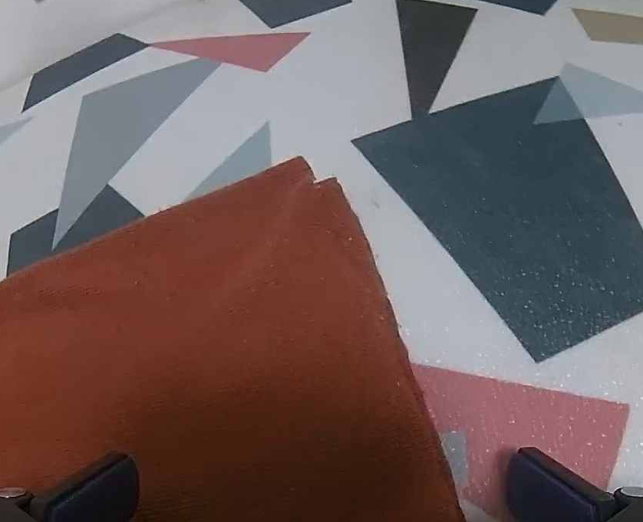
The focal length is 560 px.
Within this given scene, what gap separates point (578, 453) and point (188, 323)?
133 mm

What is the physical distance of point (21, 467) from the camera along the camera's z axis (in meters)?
0.151

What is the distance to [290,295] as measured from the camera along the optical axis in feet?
0.640

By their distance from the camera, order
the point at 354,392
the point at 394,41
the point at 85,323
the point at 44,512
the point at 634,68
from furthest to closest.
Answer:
the point at 394,41 → the point at 634,68 → the point at 85,323 → the point at 354,392 → the point at 44,512

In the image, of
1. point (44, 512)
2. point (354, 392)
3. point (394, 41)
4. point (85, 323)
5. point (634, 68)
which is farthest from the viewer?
point (394, 41)

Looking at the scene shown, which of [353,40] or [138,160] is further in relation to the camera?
[353,40]

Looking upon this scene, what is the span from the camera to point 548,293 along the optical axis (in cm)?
18.9

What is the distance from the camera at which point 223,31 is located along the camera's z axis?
1.273 ft

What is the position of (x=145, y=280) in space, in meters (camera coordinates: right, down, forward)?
(-0.067, 0.007, 0.212)

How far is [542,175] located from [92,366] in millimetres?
192

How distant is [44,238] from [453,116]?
21.1 cm

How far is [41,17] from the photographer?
16.30 inches

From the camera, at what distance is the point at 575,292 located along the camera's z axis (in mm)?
187

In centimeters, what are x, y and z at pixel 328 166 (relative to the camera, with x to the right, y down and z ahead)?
(0.3, -4.2, 25.7)

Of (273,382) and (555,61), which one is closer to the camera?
(273,382)

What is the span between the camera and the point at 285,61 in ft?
1.101

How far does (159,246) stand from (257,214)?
0.134ft

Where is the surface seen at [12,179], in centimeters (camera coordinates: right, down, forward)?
(-19.0, -5.5, 31.9)

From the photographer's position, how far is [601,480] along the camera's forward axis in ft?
0.463

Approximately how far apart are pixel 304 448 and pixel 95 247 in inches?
5.19

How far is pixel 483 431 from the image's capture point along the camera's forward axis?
16.0cm

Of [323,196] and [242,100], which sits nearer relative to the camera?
[323,196]

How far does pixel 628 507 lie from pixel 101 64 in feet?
1.435
